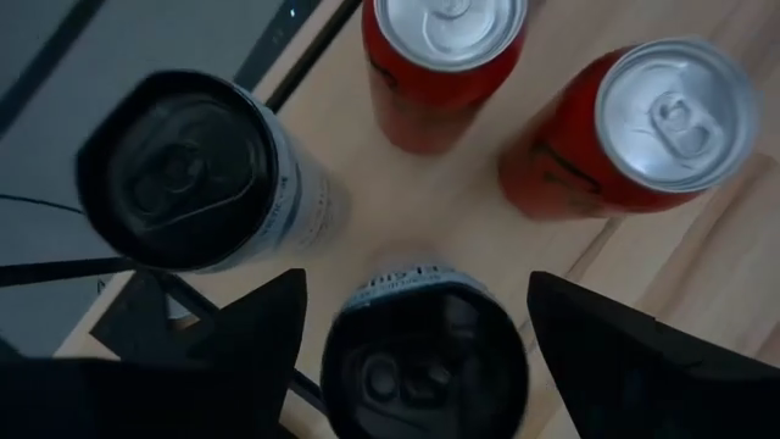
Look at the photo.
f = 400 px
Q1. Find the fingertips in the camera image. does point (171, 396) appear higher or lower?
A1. Lower.

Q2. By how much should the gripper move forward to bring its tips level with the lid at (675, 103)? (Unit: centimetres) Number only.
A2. 4.5

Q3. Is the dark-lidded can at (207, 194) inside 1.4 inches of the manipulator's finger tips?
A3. Nope.

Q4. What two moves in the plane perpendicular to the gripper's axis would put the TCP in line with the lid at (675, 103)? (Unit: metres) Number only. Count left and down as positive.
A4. [-0.087, -0.048]

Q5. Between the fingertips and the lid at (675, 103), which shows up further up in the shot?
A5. The lid at (675, 103).

